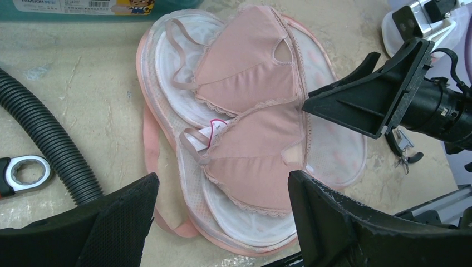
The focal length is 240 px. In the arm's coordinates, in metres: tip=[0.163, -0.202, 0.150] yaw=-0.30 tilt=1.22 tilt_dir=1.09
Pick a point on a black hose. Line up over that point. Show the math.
Black hose: at (23, 105)
Where the gripper would land: (178, 194)
Offset right in the picture ≈ -0.146 m
Offset up in the picture ≈ 0.068 m
Picture right, in the arm's axes = (cos(yaw), sin(yaw)) = (cos(-0.30), sin(-0.30)) = (0.955, -0.296)
Picture up, in the arm's axes = (-sin(yaw), cos(yaw)) = (0.296, 0.955)
Move = offset right · picture right + offset up · picture up = -0.146 · (0.955, -0.296) + 0.068 · (0.296, 0.955) = (-0.119, 0.108) m
Goal = tip + move = (0.163, -0.202) + (-0.119, 0.108) = (0.044, -0.094) m
Length of the move = √((-0.119)² + 0.108²) = 0.161 m
Lined up to begin with (within 0.02 m)? 0.161 ≥ 0.02, so no
